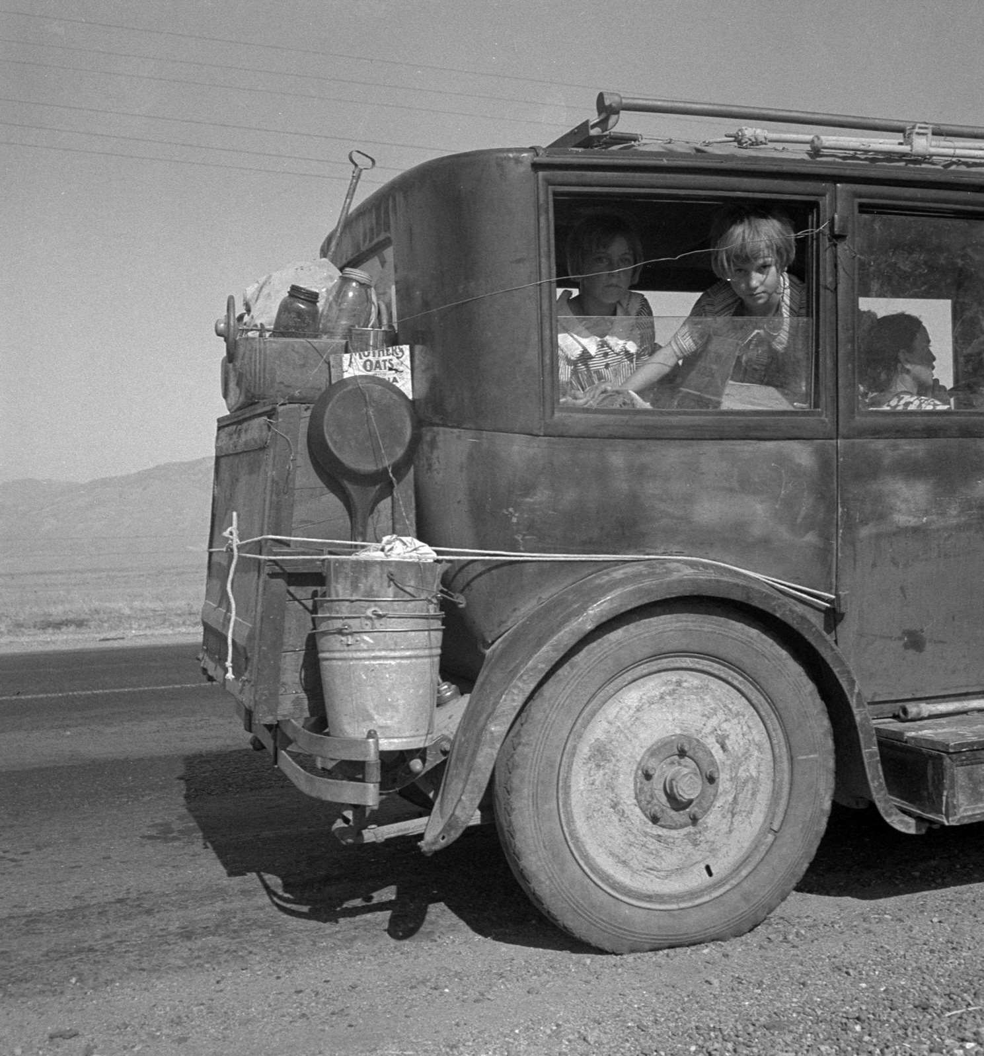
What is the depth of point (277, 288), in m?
4.316
